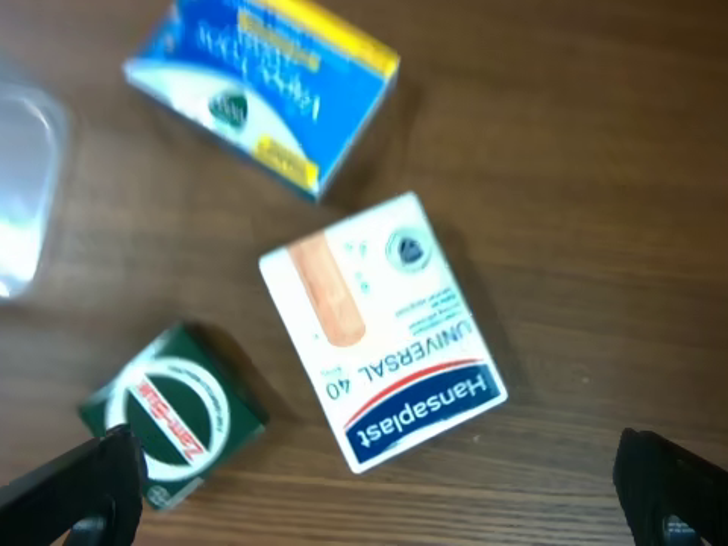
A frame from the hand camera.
**Estimate how far from the lens the blue box at <264, 79> is. [mm]**
249 mm

**Need depth of the white Hansaplast box at <384, 334> from the camera. [mm]**
228 mm

**Depth to the small green box at <173, 417>, please. [mm]**
234 mm

